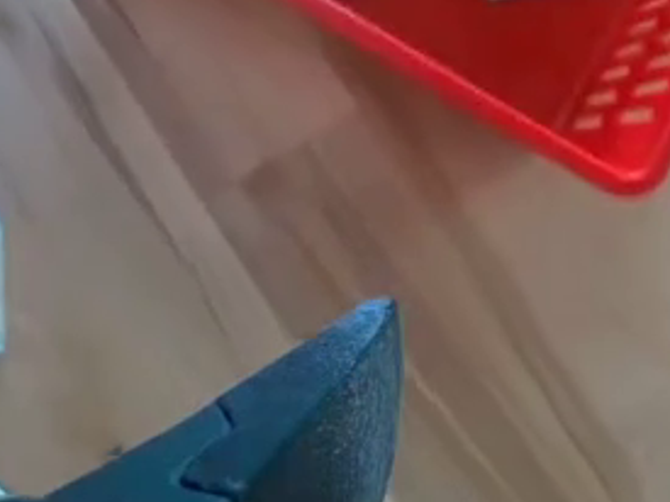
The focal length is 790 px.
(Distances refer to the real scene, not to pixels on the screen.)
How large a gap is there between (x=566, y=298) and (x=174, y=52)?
0.375 ft

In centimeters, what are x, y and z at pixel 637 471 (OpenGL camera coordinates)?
(7.8, -5.8, -19.6)

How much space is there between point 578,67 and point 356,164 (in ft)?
0.205

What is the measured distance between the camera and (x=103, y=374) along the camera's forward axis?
202 mm

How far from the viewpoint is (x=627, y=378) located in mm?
196

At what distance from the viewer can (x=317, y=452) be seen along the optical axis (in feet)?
0.252

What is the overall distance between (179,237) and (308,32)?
5.9cm

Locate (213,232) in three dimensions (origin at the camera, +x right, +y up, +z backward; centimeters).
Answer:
(-2.8, 0.5, -20.1)

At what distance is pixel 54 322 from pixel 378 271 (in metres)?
0.075

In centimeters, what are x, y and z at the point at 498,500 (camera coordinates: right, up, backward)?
(4.1, -6.3, -19.7)

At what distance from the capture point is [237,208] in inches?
7.89

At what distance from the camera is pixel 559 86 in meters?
0.195

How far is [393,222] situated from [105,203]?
6.7 cm

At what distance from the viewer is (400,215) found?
0.653 ft

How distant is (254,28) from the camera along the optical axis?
0.201 metres

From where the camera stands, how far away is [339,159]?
0.655 ft

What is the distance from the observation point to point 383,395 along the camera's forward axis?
97 millimetres

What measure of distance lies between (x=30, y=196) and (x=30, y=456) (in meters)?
0.059
